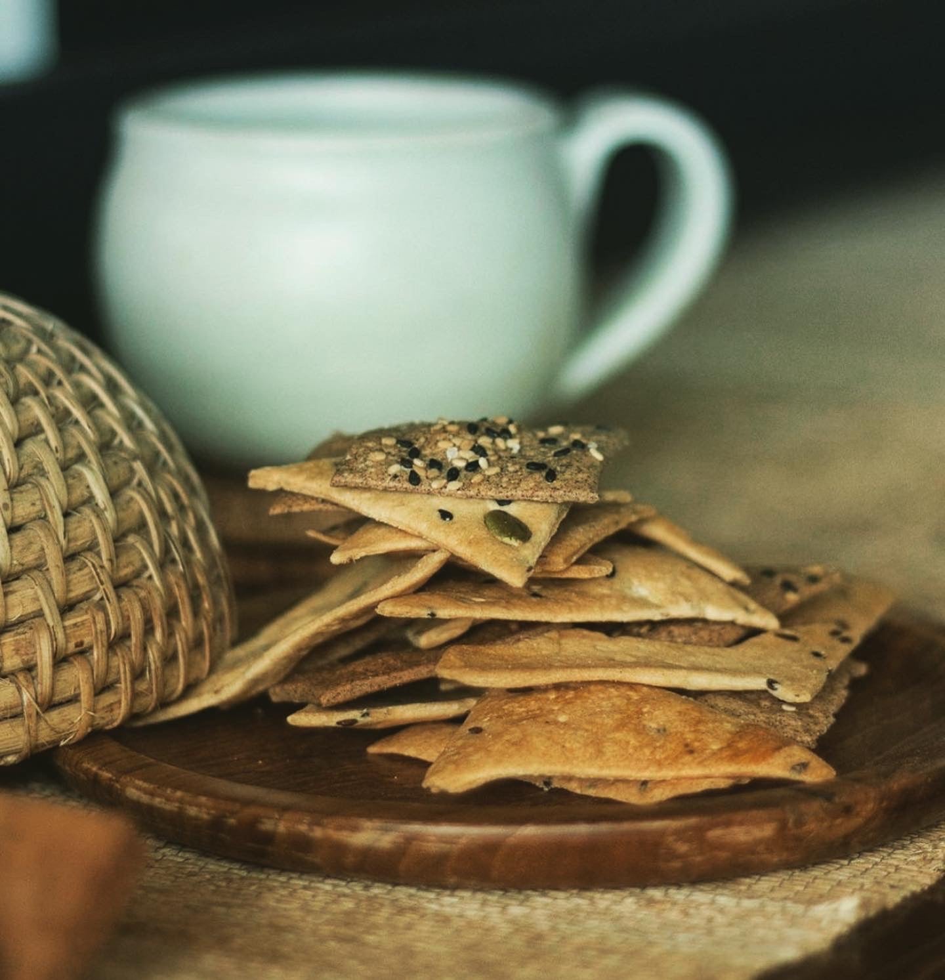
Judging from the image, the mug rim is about 9 cm long.
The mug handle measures 3 cm across.
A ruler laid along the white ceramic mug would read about 12 cm.
